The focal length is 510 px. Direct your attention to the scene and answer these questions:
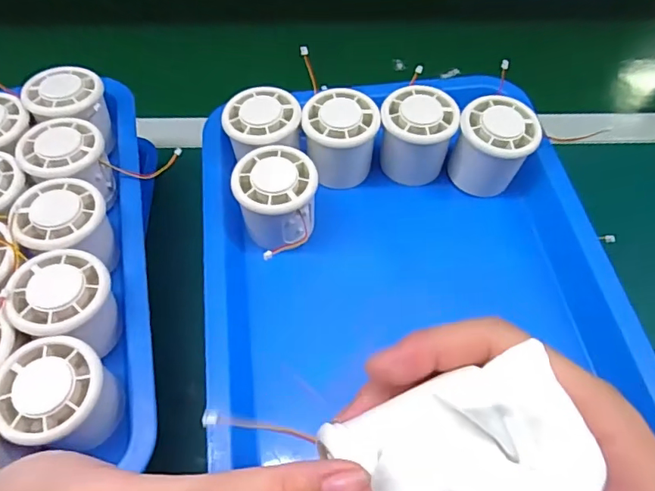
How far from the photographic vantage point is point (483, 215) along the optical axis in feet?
1.302

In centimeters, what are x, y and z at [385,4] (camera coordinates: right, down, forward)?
(13.9, -57.3, 121.5)

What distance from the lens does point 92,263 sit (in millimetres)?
312

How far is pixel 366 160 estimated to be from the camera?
15.41 inches

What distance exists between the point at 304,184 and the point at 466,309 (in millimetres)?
152

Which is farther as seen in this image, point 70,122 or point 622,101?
point 622,101

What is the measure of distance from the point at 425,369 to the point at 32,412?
21.3 centimetres

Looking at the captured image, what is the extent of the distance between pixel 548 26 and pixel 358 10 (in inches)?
17.15

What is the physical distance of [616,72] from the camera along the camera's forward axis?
1.095 meters

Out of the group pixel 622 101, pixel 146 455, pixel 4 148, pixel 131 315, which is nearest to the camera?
pixel 146 455

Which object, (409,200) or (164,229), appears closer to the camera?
(409,200)

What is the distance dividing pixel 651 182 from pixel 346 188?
1.078ft

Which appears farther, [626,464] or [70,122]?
[70,122]

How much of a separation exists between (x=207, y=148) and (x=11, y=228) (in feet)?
0.466

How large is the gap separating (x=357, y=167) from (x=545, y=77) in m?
0.962

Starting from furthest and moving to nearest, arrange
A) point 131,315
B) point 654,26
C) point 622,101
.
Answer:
point 622,101 → point 654,26 → point 131,315

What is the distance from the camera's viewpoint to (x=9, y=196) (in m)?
0.338

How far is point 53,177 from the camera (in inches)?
13.57

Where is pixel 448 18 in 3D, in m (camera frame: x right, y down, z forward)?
(0.283, -0.530, 1.192)

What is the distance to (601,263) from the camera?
0.336 m

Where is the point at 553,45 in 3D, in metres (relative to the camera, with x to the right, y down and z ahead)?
(0.498, -0.440, 1.127)

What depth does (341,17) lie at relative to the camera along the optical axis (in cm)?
126.2

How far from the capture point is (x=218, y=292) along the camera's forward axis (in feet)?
1.067
